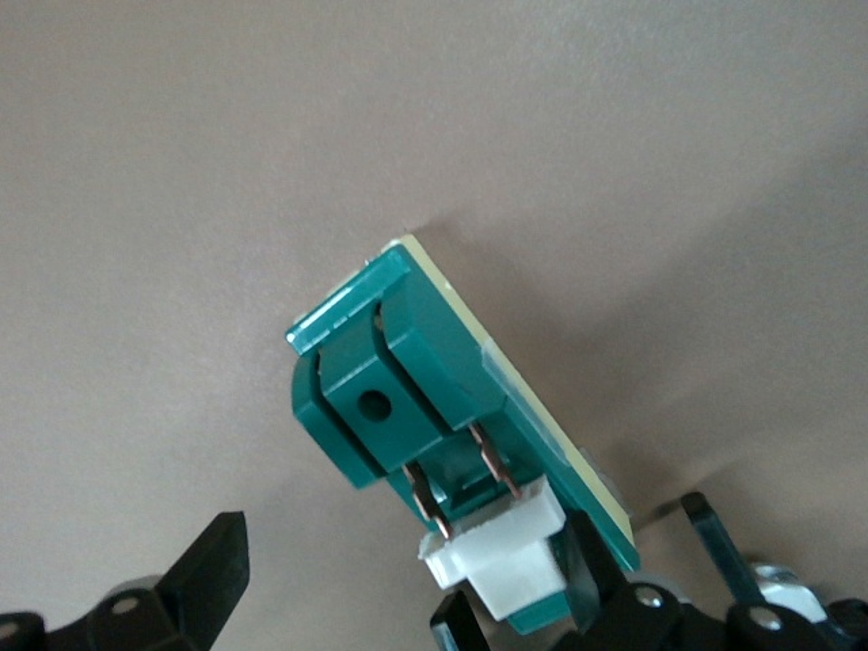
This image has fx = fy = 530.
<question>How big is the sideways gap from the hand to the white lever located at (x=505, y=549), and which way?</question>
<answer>1.1 in to the right</answer>
